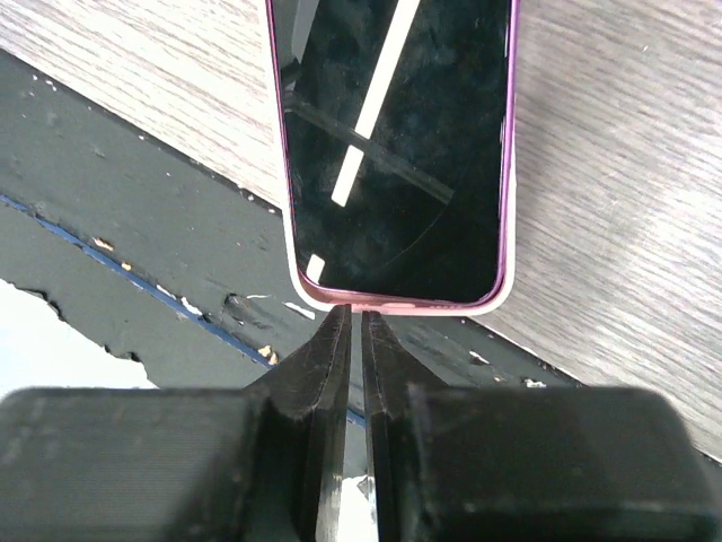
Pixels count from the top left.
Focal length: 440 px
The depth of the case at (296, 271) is 15.2 cm.
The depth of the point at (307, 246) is 14.9 cm.
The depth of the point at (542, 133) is 13.1 cm.
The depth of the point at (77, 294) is 20.3 cm.
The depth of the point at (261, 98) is 15.5 cm.
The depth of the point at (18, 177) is 19.7 cm.
